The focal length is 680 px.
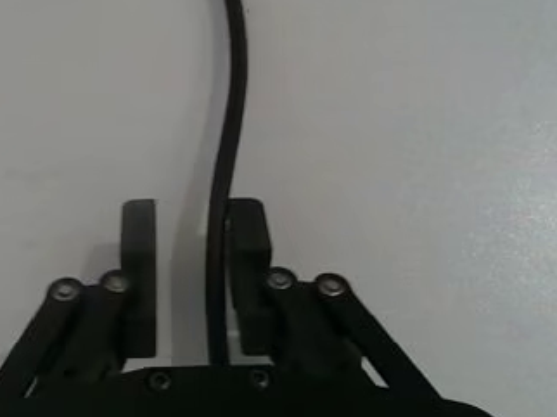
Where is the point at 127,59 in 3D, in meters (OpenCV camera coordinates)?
(-0.047, -0.046, 0.205)

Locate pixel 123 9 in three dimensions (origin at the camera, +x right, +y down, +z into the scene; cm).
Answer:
(-4.9, -6.3, 20.9)

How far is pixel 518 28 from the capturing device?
21.6 cm

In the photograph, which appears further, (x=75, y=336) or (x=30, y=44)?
(x=30, y=44)

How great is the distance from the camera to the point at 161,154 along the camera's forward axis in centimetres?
19.6

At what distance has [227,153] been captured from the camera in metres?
0.190

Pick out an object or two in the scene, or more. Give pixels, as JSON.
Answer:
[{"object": "data cable", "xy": [229, 108]}]

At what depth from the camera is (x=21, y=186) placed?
0.192 metres

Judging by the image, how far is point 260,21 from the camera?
21.1 cm

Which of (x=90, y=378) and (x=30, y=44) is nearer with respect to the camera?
(x=90, y=378)

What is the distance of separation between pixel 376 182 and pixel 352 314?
55 mm

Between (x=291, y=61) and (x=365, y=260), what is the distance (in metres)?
0.064

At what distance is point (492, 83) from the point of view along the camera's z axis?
8.24 inches

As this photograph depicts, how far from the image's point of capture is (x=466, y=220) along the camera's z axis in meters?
0.194

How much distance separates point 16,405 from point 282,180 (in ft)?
0.340

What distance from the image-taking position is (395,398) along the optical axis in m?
0.121

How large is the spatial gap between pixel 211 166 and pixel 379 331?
7.1 centimetres
